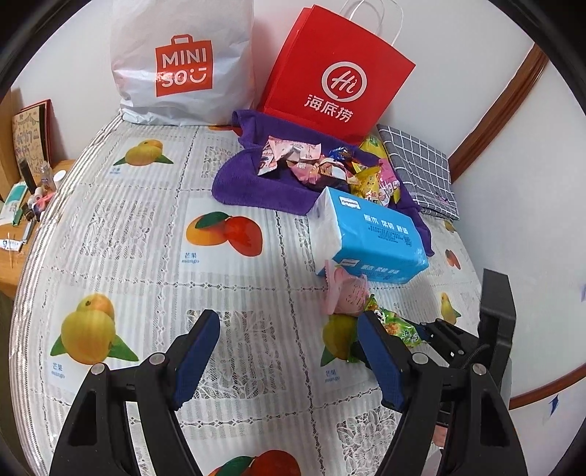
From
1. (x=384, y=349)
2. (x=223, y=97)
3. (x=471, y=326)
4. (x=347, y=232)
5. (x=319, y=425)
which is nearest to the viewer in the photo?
(x=384, y=349)

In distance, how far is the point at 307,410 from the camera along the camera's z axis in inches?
6.39

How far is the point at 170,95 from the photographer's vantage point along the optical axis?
24.3cm

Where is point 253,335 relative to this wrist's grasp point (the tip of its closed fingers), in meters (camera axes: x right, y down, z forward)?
(-0.030, 0.036, 0.055)

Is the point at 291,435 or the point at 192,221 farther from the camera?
the point at 192,221

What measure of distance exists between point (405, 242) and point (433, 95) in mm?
527

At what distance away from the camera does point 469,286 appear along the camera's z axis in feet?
1.326

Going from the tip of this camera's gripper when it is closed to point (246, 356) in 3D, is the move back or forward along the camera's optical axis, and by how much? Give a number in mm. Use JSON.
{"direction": "forward", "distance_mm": 41}

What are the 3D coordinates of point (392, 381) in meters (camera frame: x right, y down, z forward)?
(0.038, 0.047, 0.067)

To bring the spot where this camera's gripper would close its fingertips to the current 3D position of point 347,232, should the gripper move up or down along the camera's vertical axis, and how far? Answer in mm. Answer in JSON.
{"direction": "up", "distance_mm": 57}

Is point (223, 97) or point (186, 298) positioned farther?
point (223, 97)

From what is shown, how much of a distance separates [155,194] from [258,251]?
13.9cm

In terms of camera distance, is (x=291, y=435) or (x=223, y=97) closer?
(x=291, y=435)

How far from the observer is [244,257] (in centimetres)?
22.5

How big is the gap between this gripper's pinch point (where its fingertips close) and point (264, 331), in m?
0.073

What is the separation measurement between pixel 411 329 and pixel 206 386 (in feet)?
0.661

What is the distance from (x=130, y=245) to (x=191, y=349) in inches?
6.25

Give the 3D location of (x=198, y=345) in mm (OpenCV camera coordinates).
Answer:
(-38, 39, 85)

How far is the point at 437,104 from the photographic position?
1.438 ft

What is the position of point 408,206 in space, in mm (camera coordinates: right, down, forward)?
(238, -95, 395)

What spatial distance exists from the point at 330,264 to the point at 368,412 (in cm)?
16.3

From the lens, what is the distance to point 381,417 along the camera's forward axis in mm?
178

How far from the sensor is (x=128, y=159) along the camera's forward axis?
0.748ft

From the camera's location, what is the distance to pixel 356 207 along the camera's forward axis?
0.246 m

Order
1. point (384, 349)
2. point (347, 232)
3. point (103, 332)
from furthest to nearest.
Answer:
point (347, 232) > point (103, 332) > point (384, 349)

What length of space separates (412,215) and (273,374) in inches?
14.77

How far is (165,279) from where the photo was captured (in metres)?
0.178
